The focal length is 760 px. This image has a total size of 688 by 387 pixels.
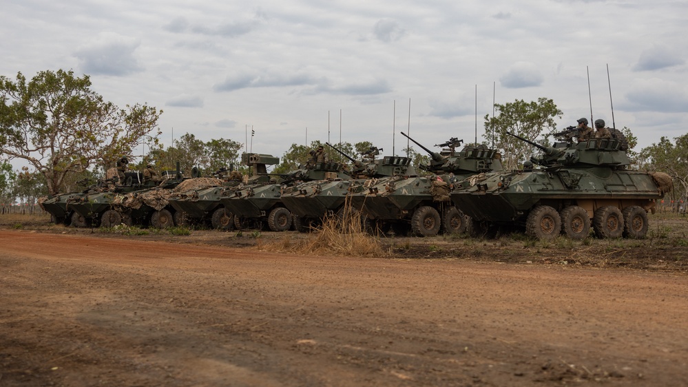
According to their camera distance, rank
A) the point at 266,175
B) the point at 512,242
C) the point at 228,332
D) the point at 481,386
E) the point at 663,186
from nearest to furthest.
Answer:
the point at 481,386 < the point at 228,332 < the point at 512,242 < the point at 663,186 < the point at 266,175

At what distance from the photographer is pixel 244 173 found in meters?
38.5

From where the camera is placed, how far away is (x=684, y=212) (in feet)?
135

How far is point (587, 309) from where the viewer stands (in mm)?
7168

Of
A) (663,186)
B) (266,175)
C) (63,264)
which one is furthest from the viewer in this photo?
(266,175)

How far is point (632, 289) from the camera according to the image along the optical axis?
8.71 m

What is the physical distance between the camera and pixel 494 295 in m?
8.21

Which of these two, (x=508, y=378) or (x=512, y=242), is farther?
(x=512, y=242)

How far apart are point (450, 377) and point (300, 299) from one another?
3.50m

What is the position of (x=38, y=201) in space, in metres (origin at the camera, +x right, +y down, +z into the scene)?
(-14.83, 0.38, 36.78)

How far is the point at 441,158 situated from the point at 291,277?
607 inches

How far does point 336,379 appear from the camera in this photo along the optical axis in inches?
191

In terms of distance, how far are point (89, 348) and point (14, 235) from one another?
2079cm

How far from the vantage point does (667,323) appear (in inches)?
251

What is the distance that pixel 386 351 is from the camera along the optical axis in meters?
5.52

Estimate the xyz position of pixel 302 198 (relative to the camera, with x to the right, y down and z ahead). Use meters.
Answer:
(-1.35, 0.17, 24.86)

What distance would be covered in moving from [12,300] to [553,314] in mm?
5900

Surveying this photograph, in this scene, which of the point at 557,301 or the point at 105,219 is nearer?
the point at 557,301

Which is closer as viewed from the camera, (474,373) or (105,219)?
(474,373)

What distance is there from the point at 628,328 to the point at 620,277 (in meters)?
4.27

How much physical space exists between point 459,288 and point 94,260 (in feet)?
24.1

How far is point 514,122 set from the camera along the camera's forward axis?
46.9 metres

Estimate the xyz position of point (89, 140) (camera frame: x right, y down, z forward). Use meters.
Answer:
(-12.54, -2.63, 37.44)
